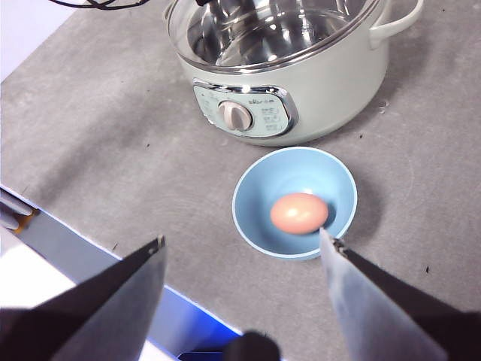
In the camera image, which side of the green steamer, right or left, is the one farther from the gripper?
Right.

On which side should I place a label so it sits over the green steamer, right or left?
Right.

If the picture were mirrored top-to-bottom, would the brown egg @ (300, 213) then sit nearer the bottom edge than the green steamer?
No.

